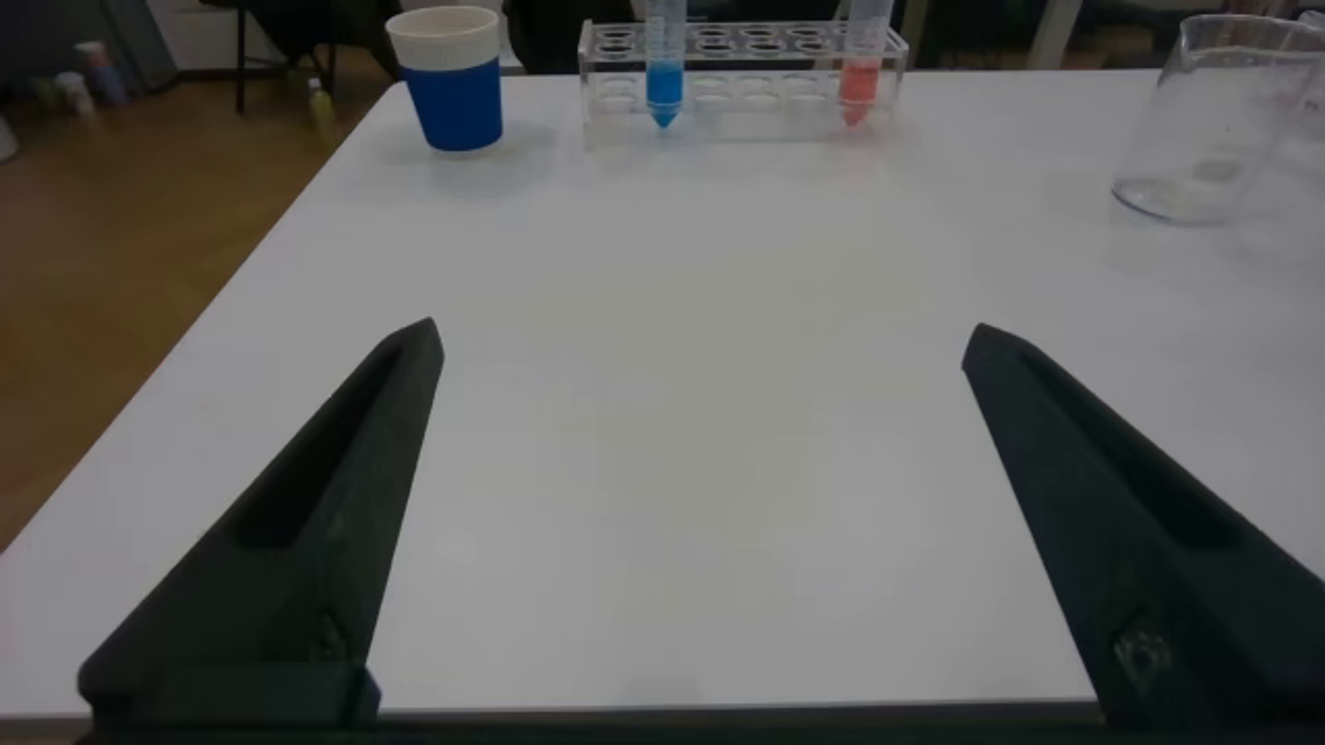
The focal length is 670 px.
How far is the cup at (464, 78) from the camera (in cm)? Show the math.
Real size ≈ 6.4 cm
Edges: (406, 80), (499, 78)
Size in pixels = √((499 - 406)² + (80 - 78)²) = 93 px
Depth = focal length × real size / size in pixels = 670 × 6.4 / 93 = 46.1 cm
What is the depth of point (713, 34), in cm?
51.9
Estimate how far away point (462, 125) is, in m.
0.49
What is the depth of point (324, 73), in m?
2.49
